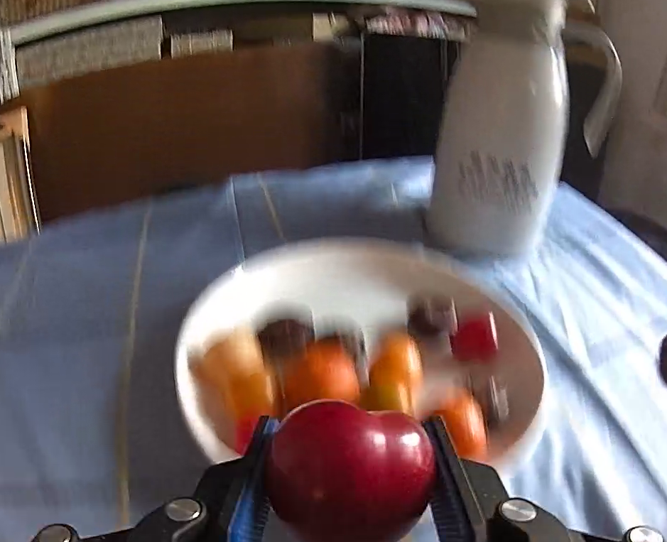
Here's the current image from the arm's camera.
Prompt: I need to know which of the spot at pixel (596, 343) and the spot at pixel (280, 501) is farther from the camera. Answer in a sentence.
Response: Of the spot at pixel (596, 343) and the spot at pixel (280, 501), the one sitting further away is the spot at pixel (596, 343).

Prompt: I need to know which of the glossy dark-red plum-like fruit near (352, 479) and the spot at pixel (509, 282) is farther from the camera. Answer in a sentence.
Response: Of the glossy dark-red plum-like fruit near (352, 479) and the spot at pixel (509, 282), the one sitting further away is the spot at pixel (509, 282).

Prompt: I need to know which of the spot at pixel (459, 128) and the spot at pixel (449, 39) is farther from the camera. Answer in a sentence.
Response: Of the spot at pixel (459, 128) and the spot at pixel (449, 39), the one sitting further away is the spot at pixel (449, 39).

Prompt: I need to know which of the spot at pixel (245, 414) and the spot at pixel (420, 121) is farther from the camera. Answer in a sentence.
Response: Of the spot at pixel (245, 414) and the spot at pixel (420, 121), the one sitting further away is the spot at pixel (420, 121).

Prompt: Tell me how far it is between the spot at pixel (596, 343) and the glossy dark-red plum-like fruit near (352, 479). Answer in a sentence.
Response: The 3D distance between the spot at pixel (596, 343) and the glossy dark-red plum-like fruit near (352, 479) comes to 36.0 centimeters.

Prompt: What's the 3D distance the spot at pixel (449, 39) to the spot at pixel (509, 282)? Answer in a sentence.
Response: Between the spot at pixel (449, 39) and the spot at pixel (509, 282), the distance is 90.7 centimeters.

